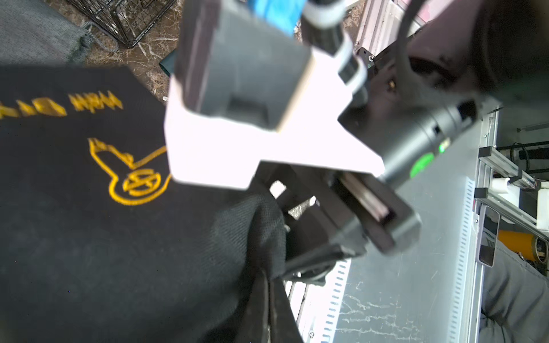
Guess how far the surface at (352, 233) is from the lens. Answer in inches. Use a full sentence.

The camera is separated from the surface at (352, 233) by 3.5 inches.

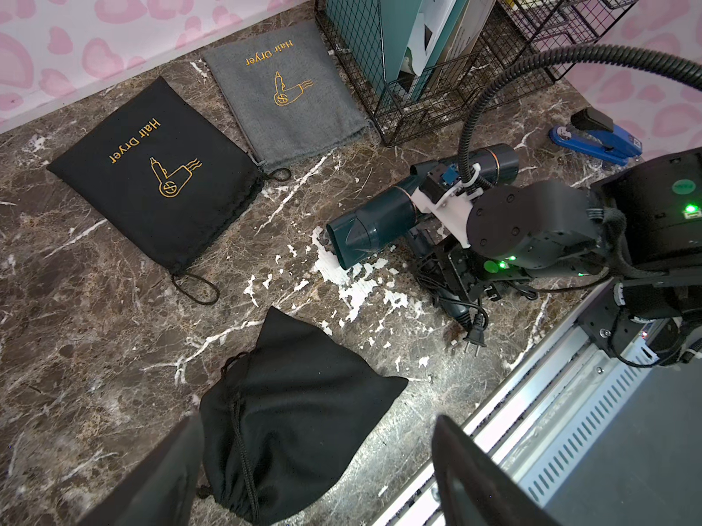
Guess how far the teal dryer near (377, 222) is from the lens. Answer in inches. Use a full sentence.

The camera is separated from the teal dryer near (377, 222) by 15.8 inches.

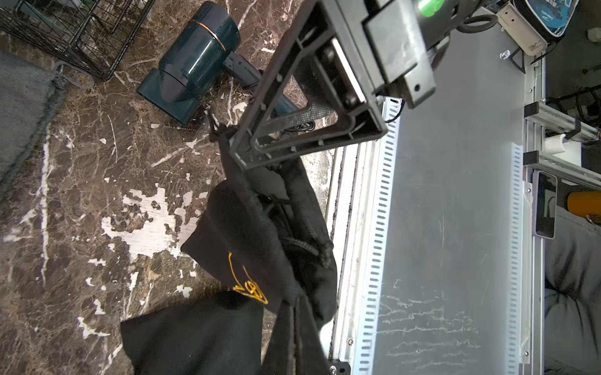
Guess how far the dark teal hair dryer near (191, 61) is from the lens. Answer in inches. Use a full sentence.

The camera is separated from the dark teal hair dryer near (191, 61) by 11.2 inches.

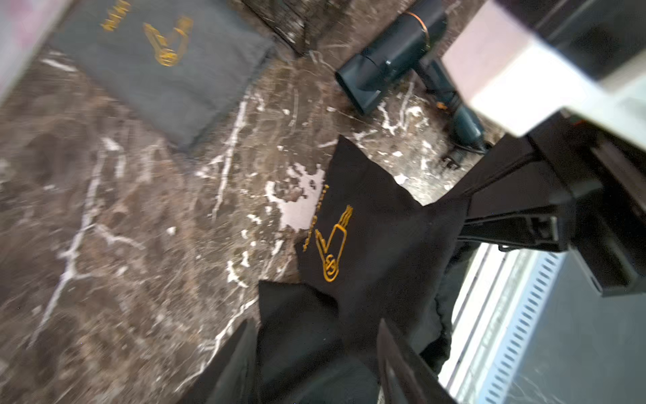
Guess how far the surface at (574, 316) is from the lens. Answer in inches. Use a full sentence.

The camera is separated from the surface at (574, 316) by 14.0 inches.

